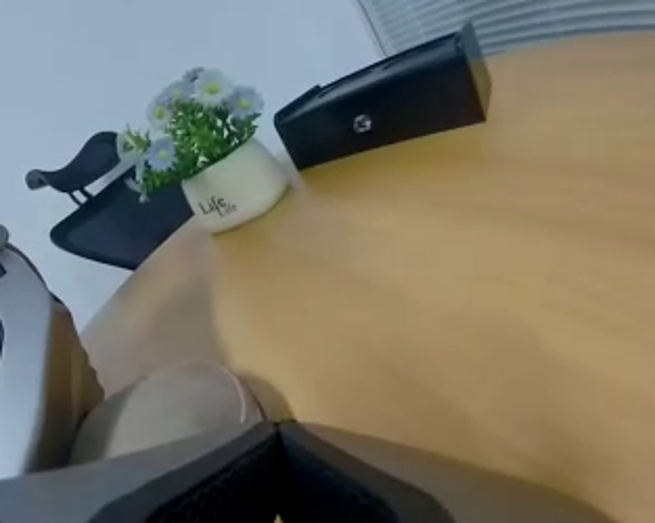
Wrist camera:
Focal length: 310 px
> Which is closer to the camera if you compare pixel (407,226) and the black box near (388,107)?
pixel (407,226)
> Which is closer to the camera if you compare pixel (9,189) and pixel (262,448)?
pixel (262,448)
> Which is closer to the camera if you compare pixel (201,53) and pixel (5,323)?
pixel (5,323)
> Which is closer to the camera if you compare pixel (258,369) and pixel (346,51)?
pixel (258,369)
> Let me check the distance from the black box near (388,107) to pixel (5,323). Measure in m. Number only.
0.345
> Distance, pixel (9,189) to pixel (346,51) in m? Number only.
1.219
